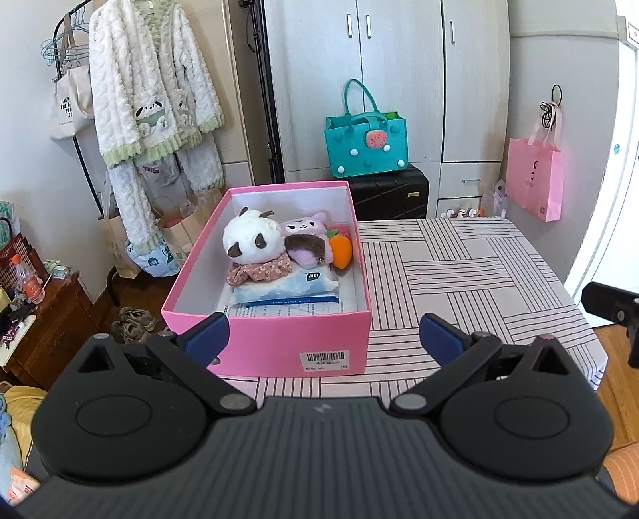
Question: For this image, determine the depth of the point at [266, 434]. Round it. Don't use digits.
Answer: two inches

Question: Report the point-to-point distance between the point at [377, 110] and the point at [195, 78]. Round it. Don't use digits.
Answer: twenty-nine inches

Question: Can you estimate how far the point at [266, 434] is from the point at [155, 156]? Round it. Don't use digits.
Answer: forty inches

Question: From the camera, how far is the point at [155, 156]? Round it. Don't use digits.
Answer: thirty-three inches

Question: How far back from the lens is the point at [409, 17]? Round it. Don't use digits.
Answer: thirty-four inches

